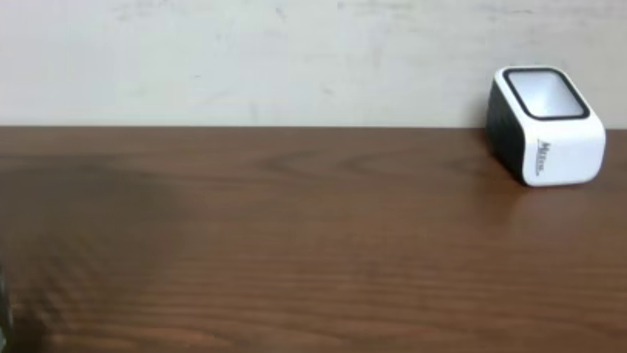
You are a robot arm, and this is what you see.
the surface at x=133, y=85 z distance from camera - 59.0 cm
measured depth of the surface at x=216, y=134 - 58.7 cm
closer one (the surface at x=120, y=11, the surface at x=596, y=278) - the surface at x=596, y=278
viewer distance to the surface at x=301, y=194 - 46.8 cm
